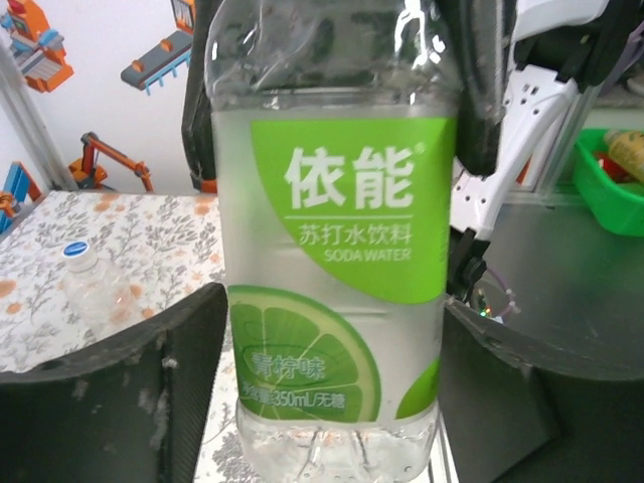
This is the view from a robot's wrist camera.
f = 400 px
how much do we shift the wrist sideways to center the fingers on the labelled bottle at pixel (334,95)
(Unit: millimeters) Answer: I need to move sideways to line up with the labelled bottle at pixel (334,95), and the move is 2 millimeters to the right.
Estimate the distance between the camera and the labelled bottle at pixel (334,95). (Unit: millimeters) Answer: By my estimate, the labelled bottle at pixel (334,95) is 76 millimeters from the camera.
